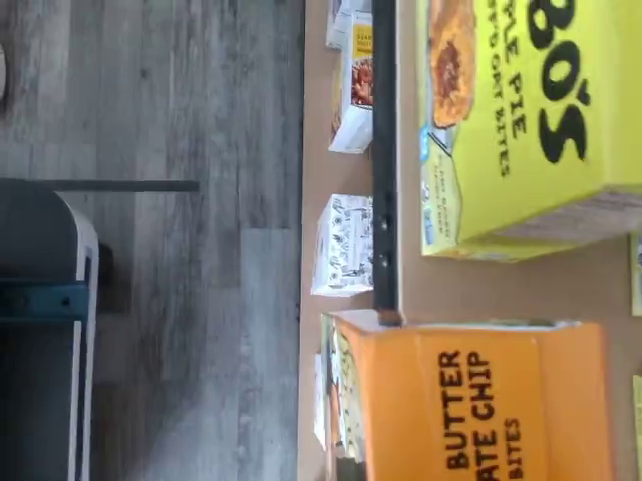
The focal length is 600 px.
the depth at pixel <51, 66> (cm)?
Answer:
104.4 cm
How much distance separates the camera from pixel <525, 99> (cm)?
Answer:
20.7 cm
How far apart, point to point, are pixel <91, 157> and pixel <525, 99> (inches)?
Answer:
37.3 in
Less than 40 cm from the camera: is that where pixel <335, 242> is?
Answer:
No
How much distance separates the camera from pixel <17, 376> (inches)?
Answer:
25.5 in
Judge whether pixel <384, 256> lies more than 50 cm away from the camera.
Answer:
No
